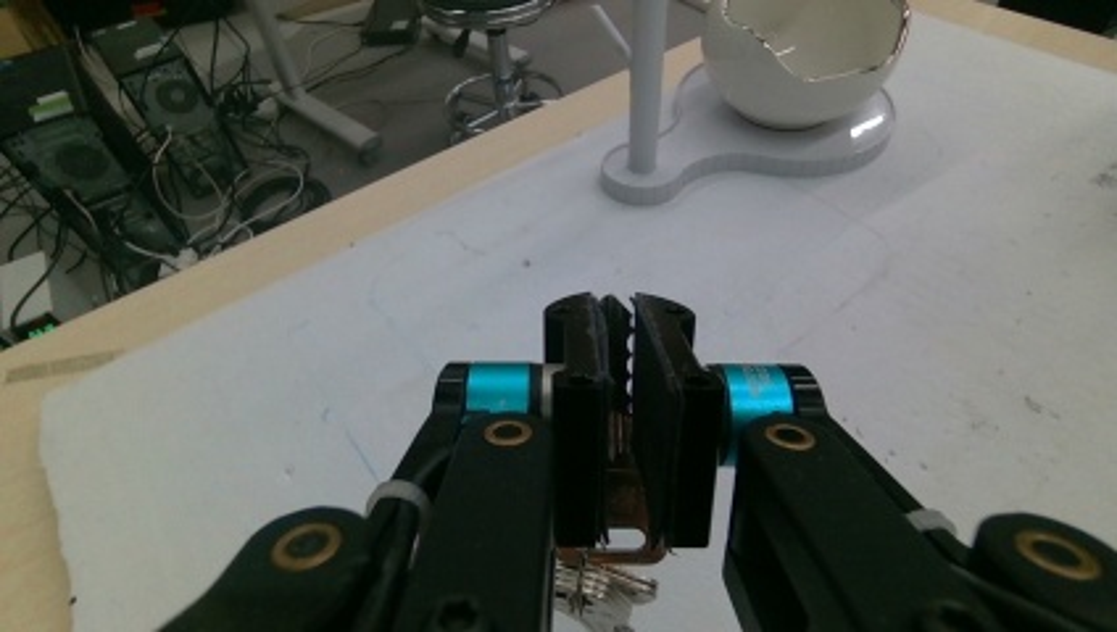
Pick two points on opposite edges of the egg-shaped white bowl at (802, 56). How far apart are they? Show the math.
Physical size ≈ 12.0 cm
Edges: (707, 64), (894, 64)
Size in the image = 894 - 707 = 187 px
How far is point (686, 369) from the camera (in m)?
0.083
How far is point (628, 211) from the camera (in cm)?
39.5
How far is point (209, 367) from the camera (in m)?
0.326
